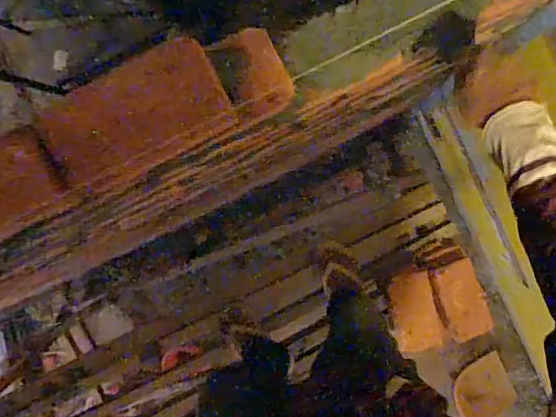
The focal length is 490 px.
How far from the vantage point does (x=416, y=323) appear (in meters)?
1.153

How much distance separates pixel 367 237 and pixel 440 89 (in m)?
0.428

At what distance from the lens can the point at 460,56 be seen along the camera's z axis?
1.125 metres

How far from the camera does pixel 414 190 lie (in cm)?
131.3

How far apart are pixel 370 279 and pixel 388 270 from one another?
6.1 centimetres

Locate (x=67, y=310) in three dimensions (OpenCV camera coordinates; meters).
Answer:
(-0.794, 0.409, 2.113)

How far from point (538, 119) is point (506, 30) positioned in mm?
704

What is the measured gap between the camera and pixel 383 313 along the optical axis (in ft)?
3.992

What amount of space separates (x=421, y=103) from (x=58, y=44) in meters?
0.841

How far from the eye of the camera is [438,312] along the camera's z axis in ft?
3.700

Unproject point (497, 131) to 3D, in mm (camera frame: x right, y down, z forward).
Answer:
(220, -77, 458)

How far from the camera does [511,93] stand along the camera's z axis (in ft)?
3.513

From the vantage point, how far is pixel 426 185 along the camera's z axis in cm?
129.1

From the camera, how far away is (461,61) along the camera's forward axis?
1.135 metres

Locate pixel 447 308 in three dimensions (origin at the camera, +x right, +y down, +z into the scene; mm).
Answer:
(418, 244, 1122)

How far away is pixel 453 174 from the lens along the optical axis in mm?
1232
